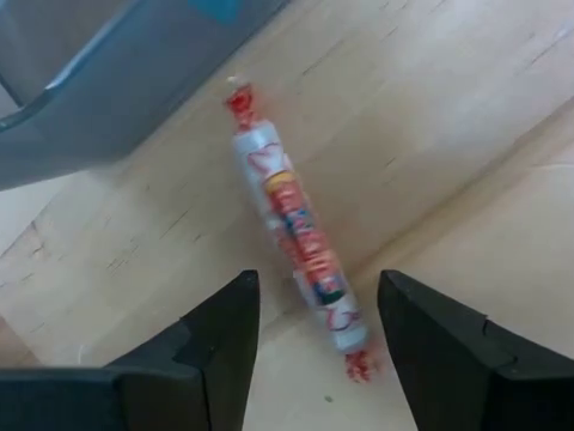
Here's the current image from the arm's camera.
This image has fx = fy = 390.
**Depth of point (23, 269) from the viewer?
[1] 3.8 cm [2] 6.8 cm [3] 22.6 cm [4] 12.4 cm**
[4]

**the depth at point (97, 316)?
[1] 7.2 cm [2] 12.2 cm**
[2]

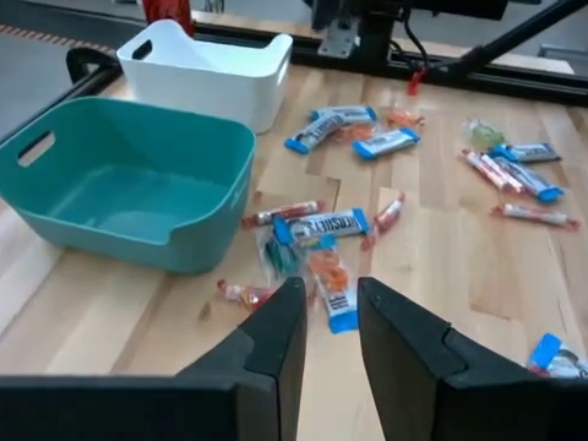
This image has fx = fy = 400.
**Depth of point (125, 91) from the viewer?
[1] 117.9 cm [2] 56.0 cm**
[2]

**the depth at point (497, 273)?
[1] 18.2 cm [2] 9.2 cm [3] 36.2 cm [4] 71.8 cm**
[3]

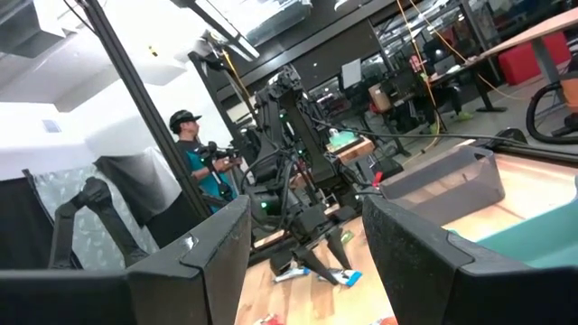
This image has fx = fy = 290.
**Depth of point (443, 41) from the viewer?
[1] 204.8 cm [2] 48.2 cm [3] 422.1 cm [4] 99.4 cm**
[3]

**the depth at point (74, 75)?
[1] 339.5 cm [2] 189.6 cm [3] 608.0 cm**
[1]

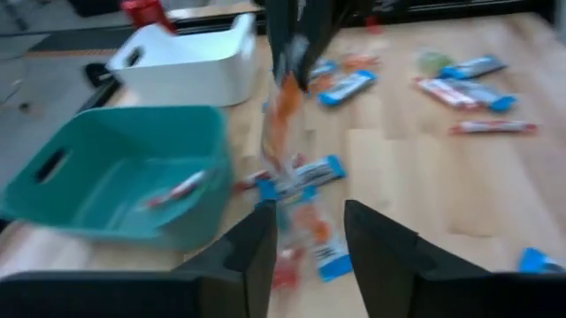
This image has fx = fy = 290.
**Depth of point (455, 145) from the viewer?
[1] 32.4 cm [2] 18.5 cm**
[1]

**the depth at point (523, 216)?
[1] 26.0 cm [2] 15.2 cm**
[1]

